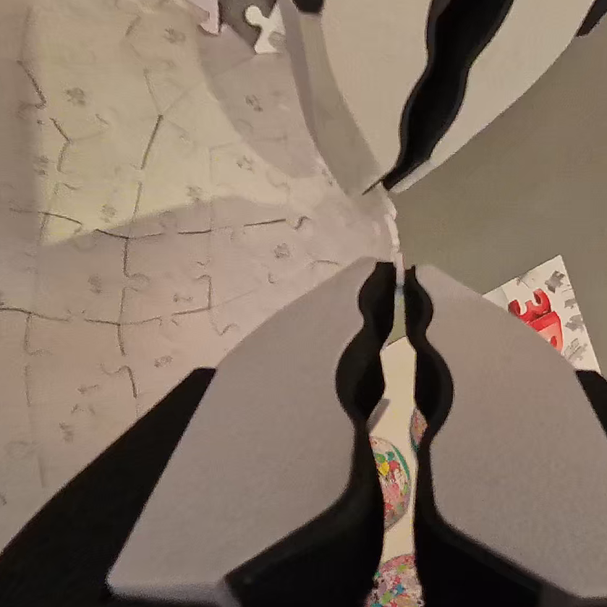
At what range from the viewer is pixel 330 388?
0.090 m

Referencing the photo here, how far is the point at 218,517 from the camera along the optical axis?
0.072 metres

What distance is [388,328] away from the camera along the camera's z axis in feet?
0.397

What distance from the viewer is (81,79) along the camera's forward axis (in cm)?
15.3

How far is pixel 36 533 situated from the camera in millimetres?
74

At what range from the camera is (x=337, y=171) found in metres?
0.137
